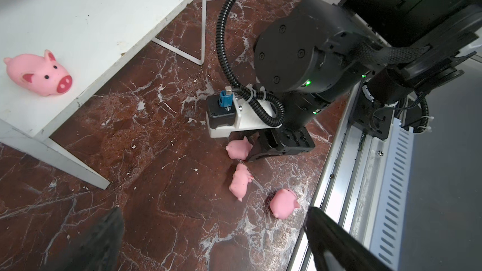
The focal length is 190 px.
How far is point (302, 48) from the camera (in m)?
0.139
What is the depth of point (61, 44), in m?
0.207
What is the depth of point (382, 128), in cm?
36.6
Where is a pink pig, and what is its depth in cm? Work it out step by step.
Pixel: (37, 73)
Edge pixels: (35, 55), (42, 95)
Apparent size = sqrt((42 - 35)**2 + (95 - 55)**2) = 41 px
Actual size ~ 3.4 cm
Distance = focal length * actual size / apparent size = 190 * 3.4 / 41 = 15.8 cm
